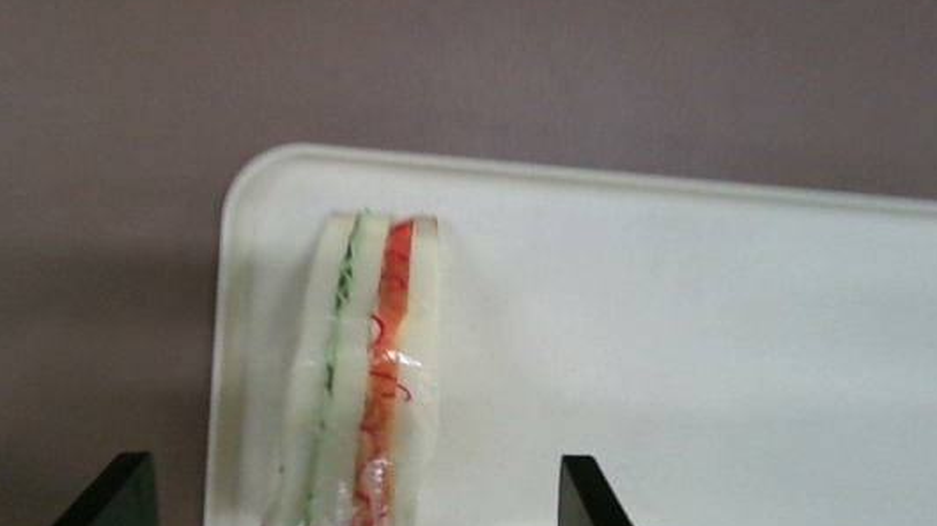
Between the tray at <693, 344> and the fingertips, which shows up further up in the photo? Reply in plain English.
In the photo, the tray at <693, 344> appears further up.
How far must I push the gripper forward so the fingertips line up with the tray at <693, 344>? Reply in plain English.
Only counting the approach direction, the tray at <693, 344> is forward of the fingertip plane by 14.6 cm.
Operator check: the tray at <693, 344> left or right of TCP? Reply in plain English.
Relative to the end effector, the tray at <693, 344> falls on the right.
